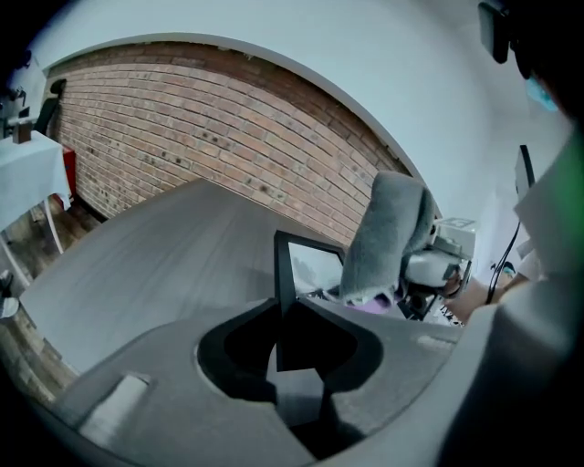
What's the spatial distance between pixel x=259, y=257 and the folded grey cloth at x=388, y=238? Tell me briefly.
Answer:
Just about 36.4 cm.
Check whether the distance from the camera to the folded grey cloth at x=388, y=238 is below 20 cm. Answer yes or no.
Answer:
Yes.
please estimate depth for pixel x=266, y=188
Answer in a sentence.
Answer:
It's roughly 73.8 cm from the lens.
